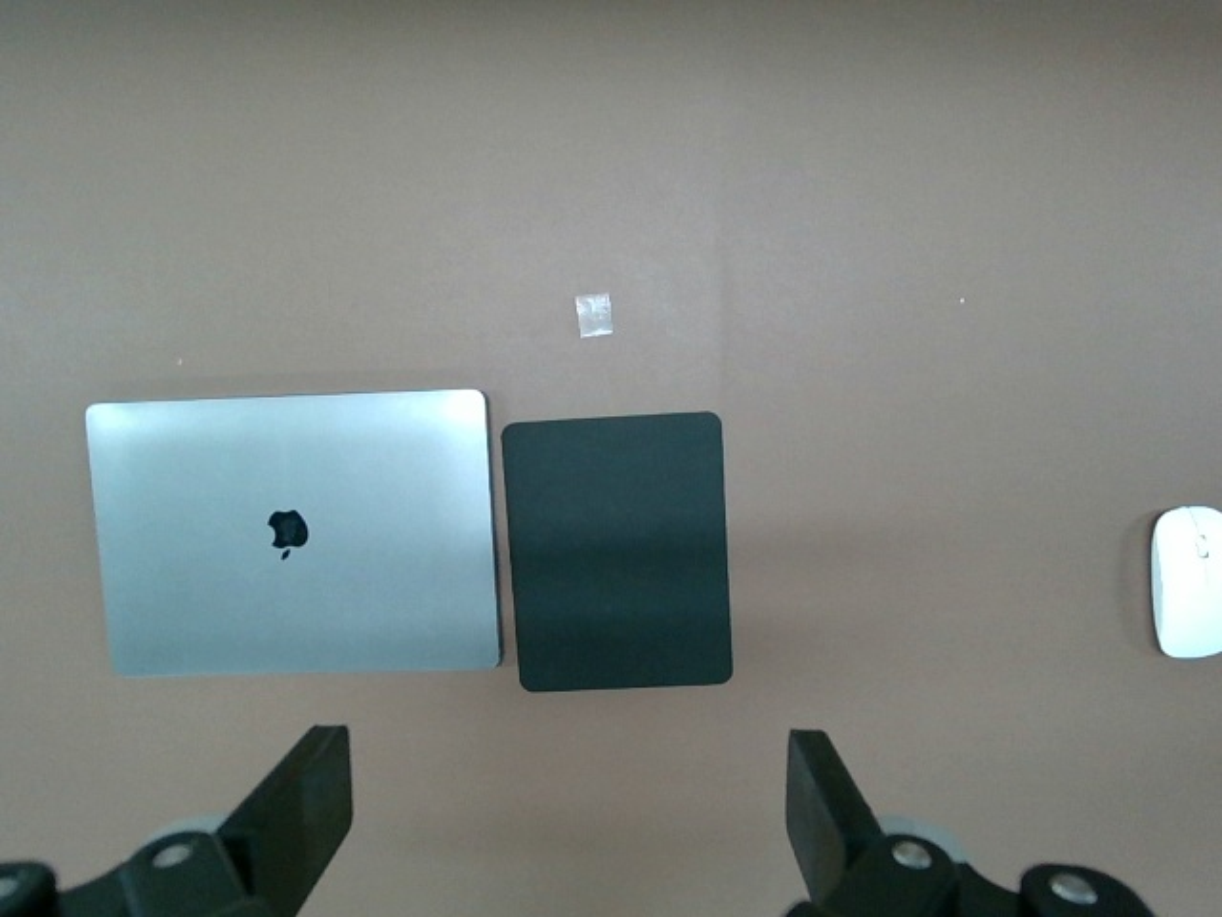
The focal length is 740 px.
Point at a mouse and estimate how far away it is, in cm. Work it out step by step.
Position in the image: (1188, 581)
Edge pixels: (1185, 507), (1185, 658)
Apparent size = 658 - 507 = 151 px
Actual size ≈ 11.2 cm
Depth = focal length * actual size / apparent size = 740 * 11.2 / 151 = 54.9 cm
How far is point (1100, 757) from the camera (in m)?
0.557
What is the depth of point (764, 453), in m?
0.542
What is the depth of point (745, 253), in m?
0.527
